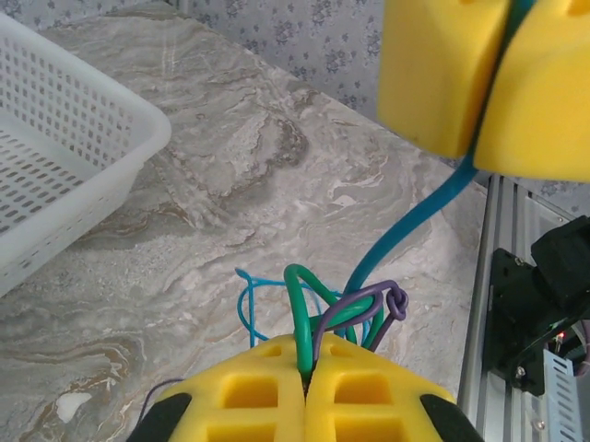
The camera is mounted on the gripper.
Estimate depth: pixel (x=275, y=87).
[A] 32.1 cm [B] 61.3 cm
[B] 61.3 cm
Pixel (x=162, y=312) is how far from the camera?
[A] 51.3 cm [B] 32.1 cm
[B] 32.1 cm
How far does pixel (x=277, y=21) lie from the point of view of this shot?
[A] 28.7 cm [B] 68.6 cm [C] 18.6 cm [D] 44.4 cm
[B] 68.6 cm
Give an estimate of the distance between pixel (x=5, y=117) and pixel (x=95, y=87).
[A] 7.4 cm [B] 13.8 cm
[B] 13.8 cm
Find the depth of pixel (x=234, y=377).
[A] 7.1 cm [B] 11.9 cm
[A] 7.1 cm
